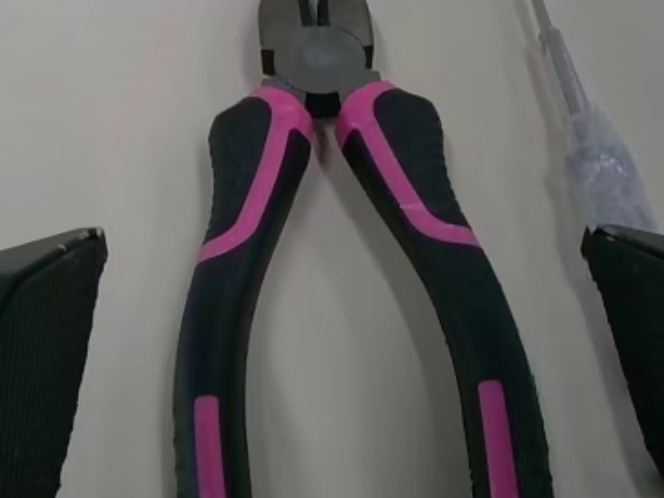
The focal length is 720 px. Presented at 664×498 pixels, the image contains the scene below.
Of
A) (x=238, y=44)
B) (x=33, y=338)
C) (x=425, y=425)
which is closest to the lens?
(x=33, y=338)

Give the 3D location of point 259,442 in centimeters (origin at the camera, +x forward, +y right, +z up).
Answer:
(14.0, -1.4, -3.7)

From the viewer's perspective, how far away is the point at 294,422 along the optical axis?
142 mm

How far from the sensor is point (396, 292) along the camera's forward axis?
0.513ft

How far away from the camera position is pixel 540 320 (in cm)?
15.1

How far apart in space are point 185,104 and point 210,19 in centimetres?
3.3

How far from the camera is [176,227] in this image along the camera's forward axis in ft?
0.54

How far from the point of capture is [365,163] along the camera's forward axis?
0.15 metres

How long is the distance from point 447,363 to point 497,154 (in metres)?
0.06

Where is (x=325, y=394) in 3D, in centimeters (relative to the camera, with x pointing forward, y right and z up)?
(14.4, -0.2, -2.9)

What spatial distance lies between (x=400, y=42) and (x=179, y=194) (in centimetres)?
7.5

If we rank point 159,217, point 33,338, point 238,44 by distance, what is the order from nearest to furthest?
point 33,338 < point 159,217 < point 238,44

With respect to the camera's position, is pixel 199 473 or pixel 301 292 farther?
pixel 301 292

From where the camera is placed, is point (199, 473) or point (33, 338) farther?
point (199, 473)

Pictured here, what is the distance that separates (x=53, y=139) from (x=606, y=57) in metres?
0.15

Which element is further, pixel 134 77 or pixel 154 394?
pixel 134 77

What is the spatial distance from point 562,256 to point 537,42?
0.07 metres

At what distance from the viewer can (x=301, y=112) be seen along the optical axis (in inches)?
6.03

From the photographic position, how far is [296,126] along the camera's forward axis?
0.15 metres

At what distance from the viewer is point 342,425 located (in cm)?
14.1

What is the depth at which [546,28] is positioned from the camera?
0.19m

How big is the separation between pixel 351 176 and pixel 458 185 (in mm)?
26

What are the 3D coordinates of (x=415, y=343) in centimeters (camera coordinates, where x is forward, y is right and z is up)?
(15.0, 1.7, -1.9)
